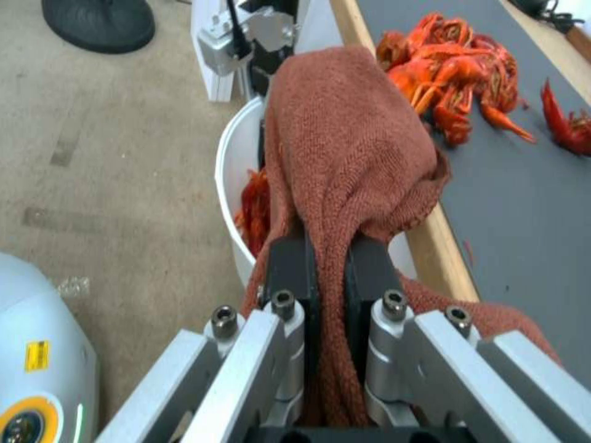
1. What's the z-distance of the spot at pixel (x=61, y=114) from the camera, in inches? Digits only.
42.4
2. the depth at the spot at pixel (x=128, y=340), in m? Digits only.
0.815
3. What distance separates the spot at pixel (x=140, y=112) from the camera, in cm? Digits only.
115.5
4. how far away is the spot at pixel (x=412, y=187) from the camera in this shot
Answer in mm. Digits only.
142
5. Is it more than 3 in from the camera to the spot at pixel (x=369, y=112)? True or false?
true
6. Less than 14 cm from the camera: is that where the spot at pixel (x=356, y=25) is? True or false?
false
